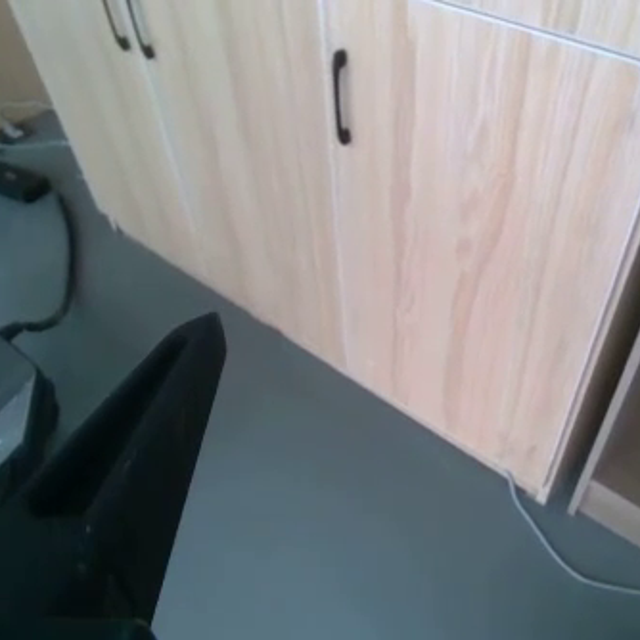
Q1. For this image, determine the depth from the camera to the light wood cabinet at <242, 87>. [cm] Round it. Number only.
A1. 91

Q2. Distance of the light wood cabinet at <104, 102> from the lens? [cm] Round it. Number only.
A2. 117

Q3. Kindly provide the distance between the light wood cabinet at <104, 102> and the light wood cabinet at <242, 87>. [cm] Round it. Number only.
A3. 43

